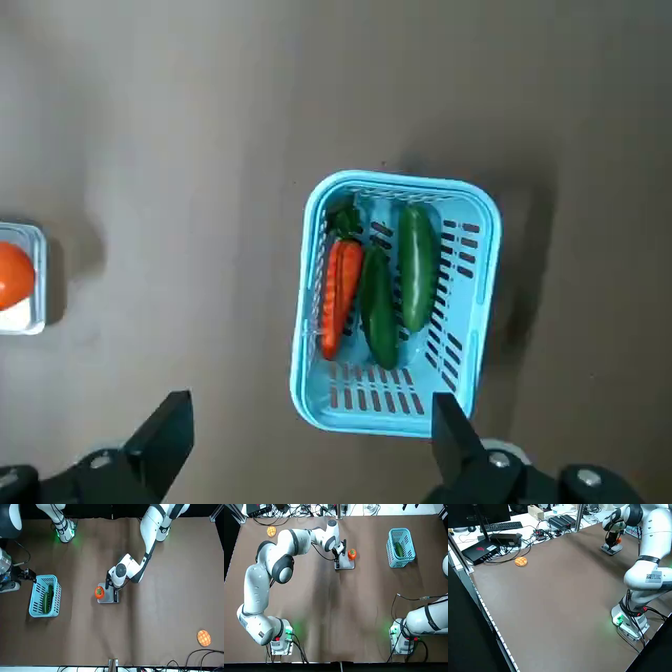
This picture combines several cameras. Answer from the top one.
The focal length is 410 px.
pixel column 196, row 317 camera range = 22.3 in
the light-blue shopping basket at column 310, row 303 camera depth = 16.8 in
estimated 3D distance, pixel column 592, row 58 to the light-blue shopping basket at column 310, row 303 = 19.6 in
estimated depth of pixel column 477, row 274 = 17.1 in
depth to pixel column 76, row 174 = 21.0 in
